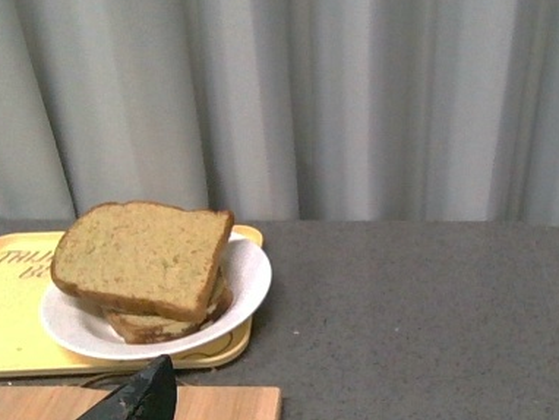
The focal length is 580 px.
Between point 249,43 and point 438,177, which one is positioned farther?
point 438,177

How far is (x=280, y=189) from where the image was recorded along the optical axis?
71.0 centimetres

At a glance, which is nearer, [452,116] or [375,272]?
[375,272]

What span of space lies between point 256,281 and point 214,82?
25.5cm

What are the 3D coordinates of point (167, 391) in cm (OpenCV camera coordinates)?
(-1.8, 3.0, 9.8)

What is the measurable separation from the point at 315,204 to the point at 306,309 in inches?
8.79

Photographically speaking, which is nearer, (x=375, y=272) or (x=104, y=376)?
(x=104, y=376)

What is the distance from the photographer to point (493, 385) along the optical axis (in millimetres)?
441

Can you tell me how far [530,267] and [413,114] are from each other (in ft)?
0.73

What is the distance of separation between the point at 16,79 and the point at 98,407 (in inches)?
25.50

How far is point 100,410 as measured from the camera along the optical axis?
8.5 cm

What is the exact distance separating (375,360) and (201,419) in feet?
0.49

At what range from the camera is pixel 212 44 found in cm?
64.9

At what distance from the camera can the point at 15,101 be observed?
671 millimetres

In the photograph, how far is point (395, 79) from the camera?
65.1cm

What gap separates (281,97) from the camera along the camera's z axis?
66.8cm

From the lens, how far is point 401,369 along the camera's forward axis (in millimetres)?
466

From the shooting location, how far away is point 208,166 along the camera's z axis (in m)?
0.73

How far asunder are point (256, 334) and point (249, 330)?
0.40 inches

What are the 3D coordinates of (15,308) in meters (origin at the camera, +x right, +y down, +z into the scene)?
(-0.251, 0.095, 0.588)

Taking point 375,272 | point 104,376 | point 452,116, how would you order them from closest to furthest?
point 104,376
point 375,272
point 452,116

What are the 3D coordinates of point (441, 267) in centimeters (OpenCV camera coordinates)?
(17.1, 6.0, 59.9)

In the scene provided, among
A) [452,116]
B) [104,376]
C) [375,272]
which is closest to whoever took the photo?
[104,376]
